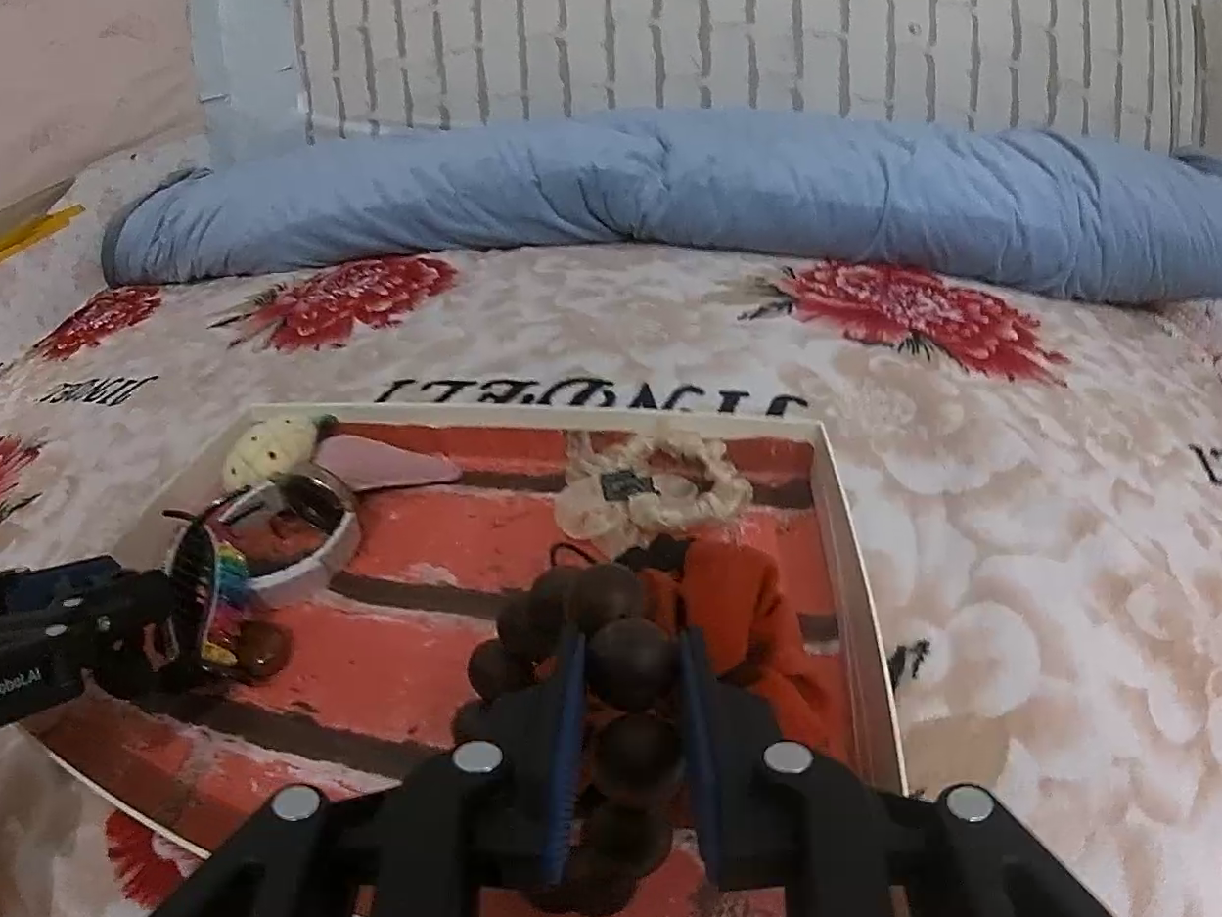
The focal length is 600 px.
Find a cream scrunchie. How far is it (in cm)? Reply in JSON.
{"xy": [613, 503], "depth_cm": 26.0}
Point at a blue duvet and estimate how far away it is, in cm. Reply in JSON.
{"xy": [1043, 211], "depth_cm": 50.6}
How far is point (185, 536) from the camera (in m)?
0.194
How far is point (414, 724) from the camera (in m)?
0.188
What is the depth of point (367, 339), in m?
0.475
